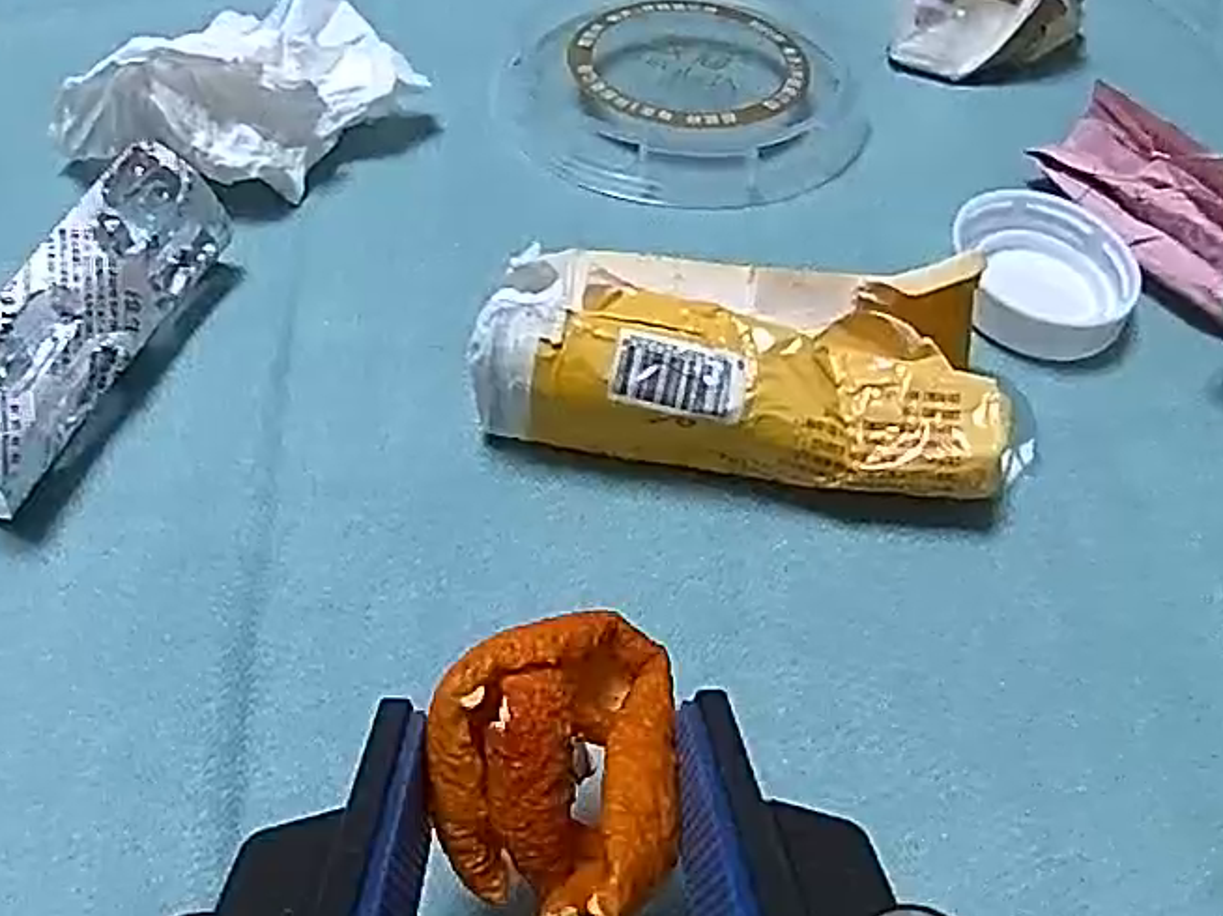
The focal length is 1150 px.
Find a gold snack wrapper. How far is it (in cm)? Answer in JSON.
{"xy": [657, 359], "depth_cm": 17.9}
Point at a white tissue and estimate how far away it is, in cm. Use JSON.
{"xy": [251, 98], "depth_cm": 23.1}
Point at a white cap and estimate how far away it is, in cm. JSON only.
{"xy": [1063, 285], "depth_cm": 21.8}
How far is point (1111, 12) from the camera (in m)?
0.304
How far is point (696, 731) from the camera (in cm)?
11.1
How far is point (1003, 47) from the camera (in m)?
0.268
